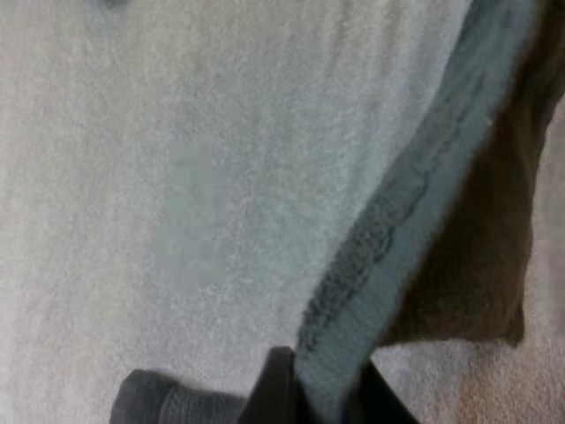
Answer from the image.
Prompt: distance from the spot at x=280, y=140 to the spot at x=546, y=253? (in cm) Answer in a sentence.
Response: The distance of the spot at x=280, y=140 from the spot at x=546, y=253 is about 20.9 centimeters.

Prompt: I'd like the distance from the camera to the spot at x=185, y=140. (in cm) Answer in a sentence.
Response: The range from the camera to the spot at x=185, y=140 is 46.9 centimeters.

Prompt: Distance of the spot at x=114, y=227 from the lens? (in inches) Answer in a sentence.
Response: Seen from the camera, the spot at x=114, y=227 lies at a depth of 19.8 inches.

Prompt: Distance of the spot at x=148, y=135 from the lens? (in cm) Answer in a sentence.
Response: The z-distance from the camera to the spot at x=148, y=135 is 48.7 centimeters.

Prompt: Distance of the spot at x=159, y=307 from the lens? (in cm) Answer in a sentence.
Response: Measured from the camera, the spot at x=159, y=307 is 47.6 centimeters away.

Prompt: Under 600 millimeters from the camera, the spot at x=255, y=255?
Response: yes

